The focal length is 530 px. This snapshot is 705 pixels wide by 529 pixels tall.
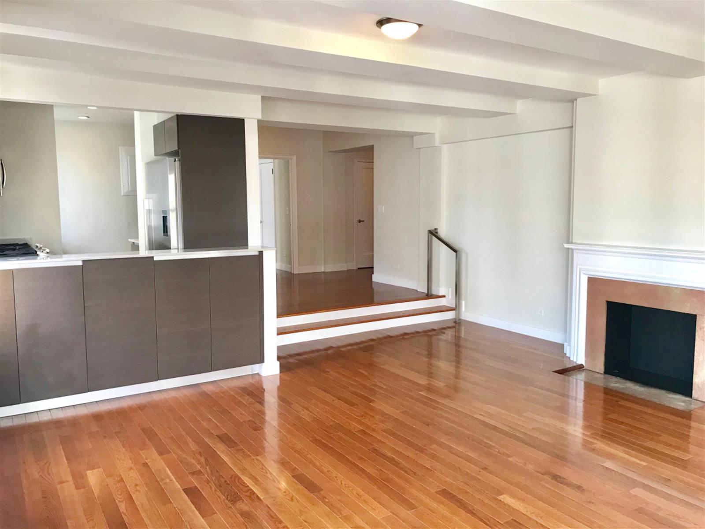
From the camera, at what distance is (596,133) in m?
4.88

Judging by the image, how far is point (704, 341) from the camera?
13.3 feet

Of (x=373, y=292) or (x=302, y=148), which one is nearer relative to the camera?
(x=373, y=292)

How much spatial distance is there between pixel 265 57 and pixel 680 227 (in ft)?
11.5

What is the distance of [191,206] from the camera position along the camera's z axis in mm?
5090

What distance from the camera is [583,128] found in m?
4.98

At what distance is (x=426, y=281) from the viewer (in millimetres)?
7324

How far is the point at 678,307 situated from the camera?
4215mm

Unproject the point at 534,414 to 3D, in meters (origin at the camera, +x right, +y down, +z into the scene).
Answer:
(1.27, 1.05, 3.72)

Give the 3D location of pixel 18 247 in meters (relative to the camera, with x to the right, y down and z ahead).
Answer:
(-2.54, -0.13, 4.05)

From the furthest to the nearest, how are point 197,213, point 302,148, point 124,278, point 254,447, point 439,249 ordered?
point 302,148
point 439,249
point 197,213
point 124,278
point 254,447

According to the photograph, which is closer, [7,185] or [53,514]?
[53,514]

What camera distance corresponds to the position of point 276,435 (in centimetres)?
337

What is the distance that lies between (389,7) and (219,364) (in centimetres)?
303

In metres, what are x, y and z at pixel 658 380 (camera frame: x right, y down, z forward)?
(2.60, 0.98, 4.53)

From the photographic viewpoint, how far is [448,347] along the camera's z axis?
5.45m

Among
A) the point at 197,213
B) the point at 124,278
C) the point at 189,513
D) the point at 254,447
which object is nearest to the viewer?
the point at 189,513

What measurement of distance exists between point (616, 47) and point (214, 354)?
3665 mm

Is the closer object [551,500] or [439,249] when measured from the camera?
[551,500]

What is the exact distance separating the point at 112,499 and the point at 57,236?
152 inches

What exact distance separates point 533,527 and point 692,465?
1241mm

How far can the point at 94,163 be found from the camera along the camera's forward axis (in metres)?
7.32

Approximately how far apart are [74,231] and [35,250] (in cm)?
368
